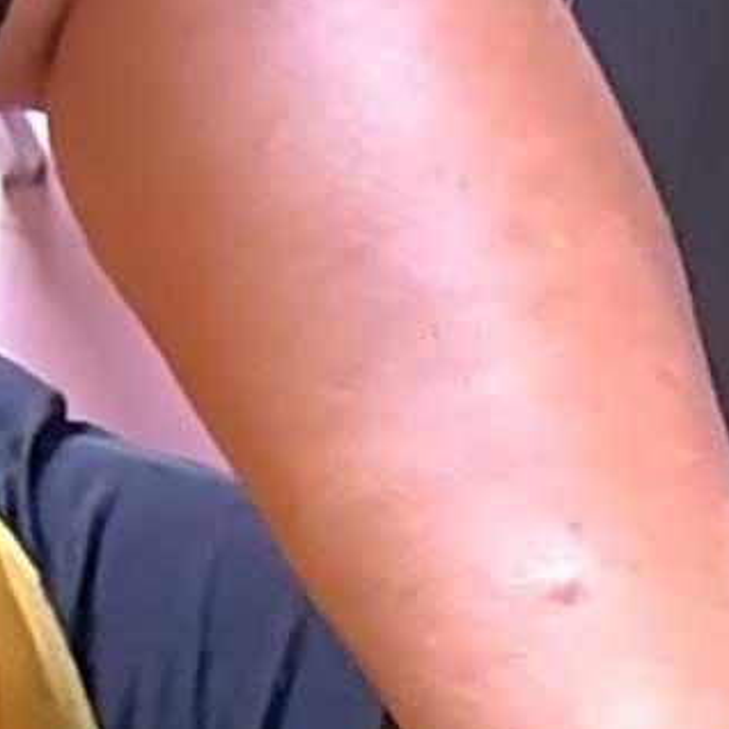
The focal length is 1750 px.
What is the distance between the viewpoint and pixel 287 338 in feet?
0.807

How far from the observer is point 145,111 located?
277 millimetres

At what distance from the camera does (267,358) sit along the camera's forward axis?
0.249 m

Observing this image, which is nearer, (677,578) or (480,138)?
(677,578)

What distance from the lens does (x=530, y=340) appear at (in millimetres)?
229

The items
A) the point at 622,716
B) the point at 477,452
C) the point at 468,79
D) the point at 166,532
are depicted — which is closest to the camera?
the point at 622,716

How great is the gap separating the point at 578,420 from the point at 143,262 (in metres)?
0.090

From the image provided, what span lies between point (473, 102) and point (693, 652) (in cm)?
8.6

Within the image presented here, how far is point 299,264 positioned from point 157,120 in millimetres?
44

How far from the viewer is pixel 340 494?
0.235 m

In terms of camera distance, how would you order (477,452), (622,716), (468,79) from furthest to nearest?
(468,79), (477,452), (622,716)

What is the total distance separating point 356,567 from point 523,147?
0.063m

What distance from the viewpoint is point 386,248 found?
23.8 cm

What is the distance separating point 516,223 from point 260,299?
39 mm

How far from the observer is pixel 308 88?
251 millimetres

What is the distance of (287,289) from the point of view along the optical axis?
247 millimetres

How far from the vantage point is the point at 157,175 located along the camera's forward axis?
27.7cm

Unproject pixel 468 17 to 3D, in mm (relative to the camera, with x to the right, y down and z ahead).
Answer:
(15, -51, 257)

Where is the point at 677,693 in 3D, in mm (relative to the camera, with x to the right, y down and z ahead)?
(37, 39, 205)

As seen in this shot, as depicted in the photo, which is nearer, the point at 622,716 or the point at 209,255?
the point at 622,716

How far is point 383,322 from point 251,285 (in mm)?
26

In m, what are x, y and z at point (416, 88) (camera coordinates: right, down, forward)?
(0.007, -0.039, 0.249)
